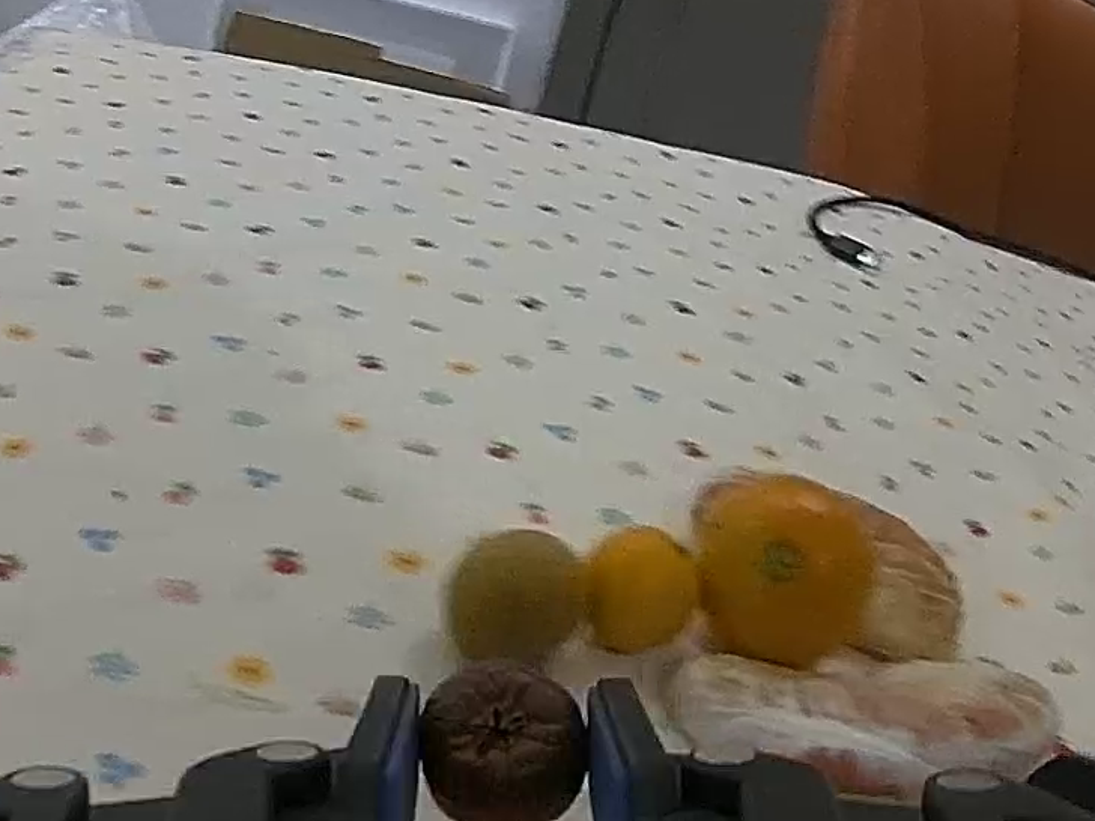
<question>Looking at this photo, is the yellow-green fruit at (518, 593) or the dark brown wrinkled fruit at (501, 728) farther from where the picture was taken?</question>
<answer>the yellow-green fruit</answer>
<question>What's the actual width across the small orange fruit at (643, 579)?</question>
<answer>2.2cm</answer>
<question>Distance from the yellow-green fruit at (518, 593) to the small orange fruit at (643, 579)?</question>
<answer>2.7cm</answer>
